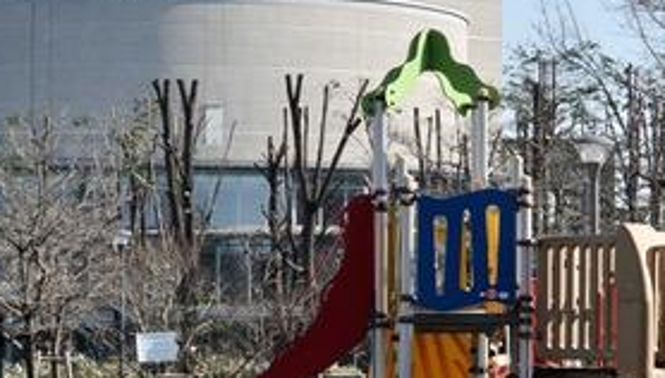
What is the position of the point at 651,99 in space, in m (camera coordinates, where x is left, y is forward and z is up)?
(-6.89, 48.72, 1.93)

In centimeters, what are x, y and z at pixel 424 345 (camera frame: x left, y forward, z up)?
(-106, 2579, -180)

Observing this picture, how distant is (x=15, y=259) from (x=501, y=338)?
2568cm

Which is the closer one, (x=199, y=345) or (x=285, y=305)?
(x=285, y=305)

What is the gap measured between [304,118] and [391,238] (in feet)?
155

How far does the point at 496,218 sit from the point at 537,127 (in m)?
30.1

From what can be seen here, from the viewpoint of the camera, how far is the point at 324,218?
72.8 metres

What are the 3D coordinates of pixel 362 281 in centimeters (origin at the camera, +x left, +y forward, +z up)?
(-31, 2330, -95)

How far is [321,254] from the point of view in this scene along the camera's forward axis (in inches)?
2515

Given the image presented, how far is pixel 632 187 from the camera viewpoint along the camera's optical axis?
4906 centimetres

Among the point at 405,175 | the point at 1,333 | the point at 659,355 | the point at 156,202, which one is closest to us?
the point at 659,355

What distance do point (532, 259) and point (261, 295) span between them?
127ft

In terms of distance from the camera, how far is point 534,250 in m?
21.6

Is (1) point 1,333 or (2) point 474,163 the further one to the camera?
(1) point 1,333

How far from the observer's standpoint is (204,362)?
53.6 m

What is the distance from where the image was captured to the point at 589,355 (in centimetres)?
2103

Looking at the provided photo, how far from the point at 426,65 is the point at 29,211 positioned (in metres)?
28.0

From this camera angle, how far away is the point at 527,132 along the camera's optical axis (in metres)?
55.3

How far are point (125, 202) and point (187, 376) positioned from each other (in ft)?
68.6

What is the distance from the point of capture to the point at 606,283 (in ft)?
68.6

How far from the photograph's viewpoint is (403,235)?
22.0 meters

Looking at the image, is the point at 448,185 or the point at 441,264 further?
the point at 448,185

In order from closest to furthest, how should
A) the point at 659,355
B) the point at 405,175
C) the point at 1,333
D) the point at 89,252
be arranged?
the point at 659,355 < the point at 405,175 < the point at 1,333 < the point at 89,252
